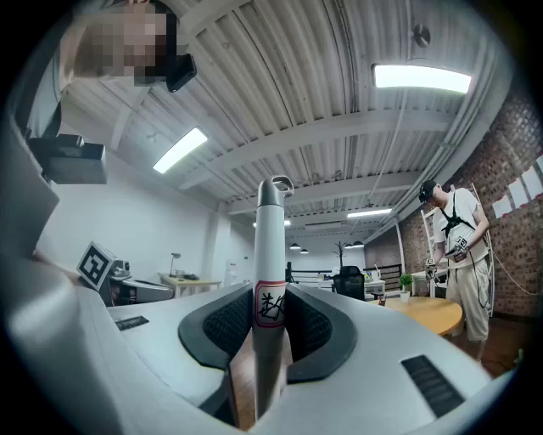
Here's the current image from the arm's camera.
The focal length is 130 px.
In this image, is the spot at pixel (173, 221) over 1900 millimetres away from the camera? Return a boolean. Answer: True
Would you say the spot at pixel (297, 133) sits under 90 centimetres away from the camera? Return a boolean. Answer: False
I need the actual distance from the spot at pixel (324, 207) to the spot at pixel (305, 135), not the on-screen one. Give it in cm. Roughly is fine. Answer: Approx. 343 centimetres.
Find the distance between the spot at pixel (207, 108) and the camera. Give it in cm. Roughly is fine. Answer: Approx. 154 centimetres.
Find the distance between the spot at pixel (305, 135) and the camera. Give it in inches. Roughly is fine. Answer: Approx. 66 inches.
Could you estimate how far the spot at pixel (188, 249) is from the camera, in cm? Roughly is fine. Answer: Approx. 330 centimetres.
